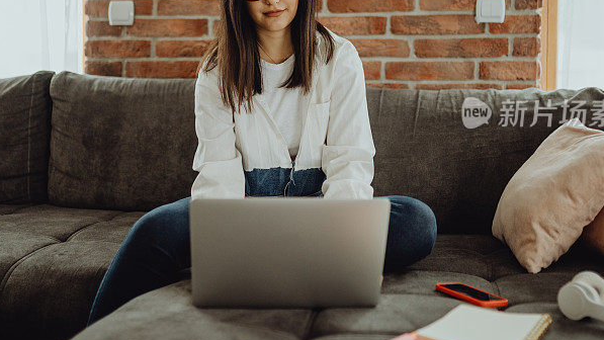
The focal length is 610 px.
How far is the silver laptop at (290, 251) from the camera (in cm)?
103.2
